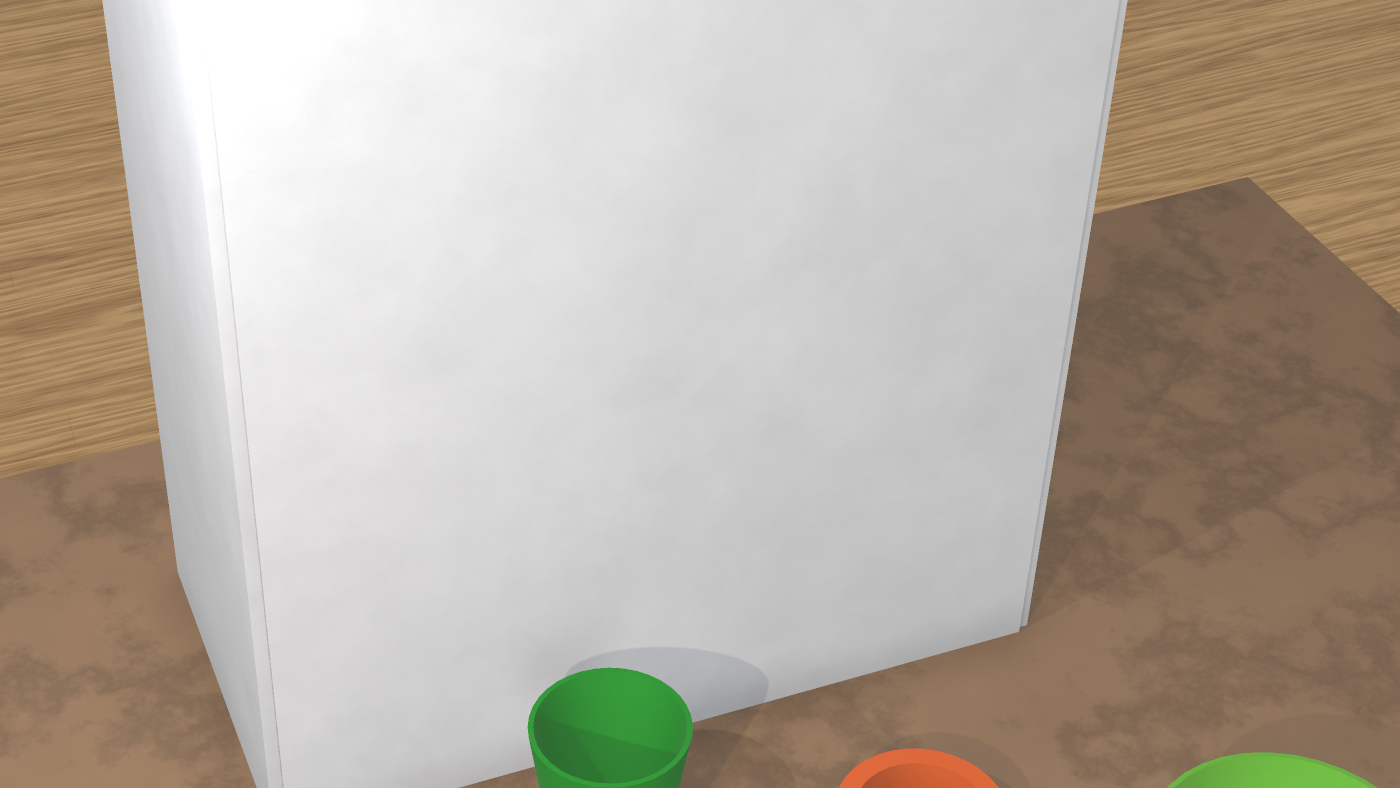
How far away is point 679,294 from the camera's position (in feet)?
4.10

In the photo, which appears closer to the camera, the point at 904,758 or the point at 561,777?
the point at 561,777

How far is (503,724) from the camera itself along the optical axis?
1.39m

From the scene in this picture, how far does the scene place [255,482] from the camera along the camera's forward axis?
1.21 m

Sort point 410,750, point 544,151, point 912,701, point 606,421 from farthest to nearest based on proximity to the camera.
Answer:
1. point 912,701
2. point 410,750
3. point 606,421
4. point 544,151

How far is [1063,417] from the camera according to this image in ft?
5.56

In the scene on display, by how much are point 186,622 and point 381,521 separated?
296 millimetres

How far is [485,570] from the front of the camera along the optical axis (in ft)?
4.30

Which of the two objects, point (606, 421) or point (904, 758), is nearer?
point (606, 421)

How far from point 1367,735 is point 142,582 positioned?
755 mm

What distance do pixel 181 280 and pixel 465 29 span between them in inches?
9.07

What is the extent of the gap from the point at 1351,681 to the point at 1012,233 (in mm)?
394

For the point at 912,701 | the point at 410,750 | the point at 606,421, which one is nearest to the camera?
the point at 606,421

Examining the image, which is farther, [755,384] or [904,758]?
[904,758]

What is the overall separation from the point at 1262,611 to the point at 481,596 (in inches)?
20.62

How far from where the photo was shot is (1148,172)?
3421 mm

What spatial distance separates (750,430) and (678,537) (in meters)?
0.08

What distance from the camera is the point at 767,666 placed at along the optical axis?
4.755 feet

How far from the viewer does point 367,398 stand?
3.971 ft

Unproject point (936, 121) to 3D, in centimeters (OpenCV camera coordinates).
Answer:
(12.1, -13.9, 124.9)

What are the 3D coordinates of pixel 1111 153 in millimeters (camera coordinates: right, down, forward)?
(580, -339, 3457)

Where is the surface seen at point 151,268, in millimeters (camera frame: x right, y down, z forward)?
(-299, -69, 1338)

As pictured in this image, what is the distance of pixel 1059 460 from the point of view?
1.66 meters
